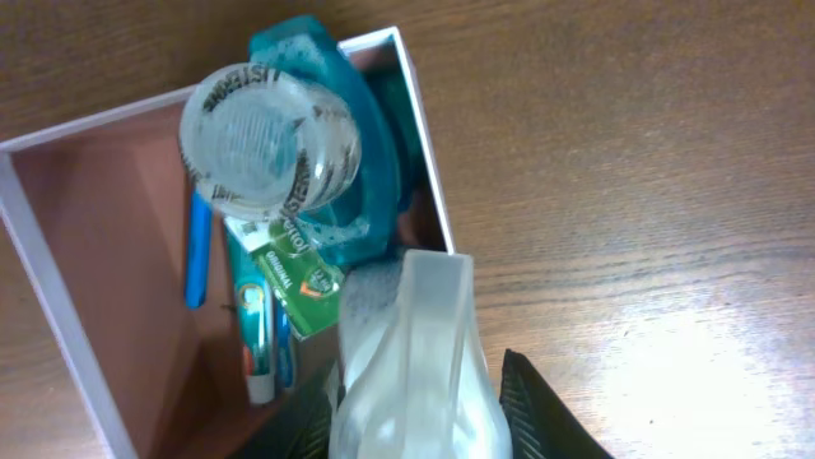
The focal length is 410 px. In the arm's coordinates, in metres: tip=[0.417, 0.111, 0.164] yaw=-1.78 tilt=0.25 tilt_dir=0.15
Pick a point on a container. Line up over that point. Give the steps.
Container: at (94, 186)
Going straight down, the gripper lands at: (429, 235)
Offset right in the image ≈ -0.187 m
Offset up in the image ≈ 0.031 m
Image right, in the arm's axes = (cos(yaw), sin(yaw)) = (cos(-1.78), sin(-1.78)) = (-0.208, -0.978)
Image up, in the arm's axes = (-sin(yaw), cos(yaw)) = (0.978, -0.208)
Move = offset right · image right + offset up · image up = -0.187 · (-0.208, -0.978) + 0.031 · (0.978, -0.208) = (0.069, 0.176) m
Goal = tip + move = (0.417, 0.111) + (0.069, 0.176) = (0.486, 0.287) m
Length of the move = √(0.069² + 0.176²) = 0.189 m
Lined up before the move (within 0.02 m)? 0.189 ≥ 0.02, so no
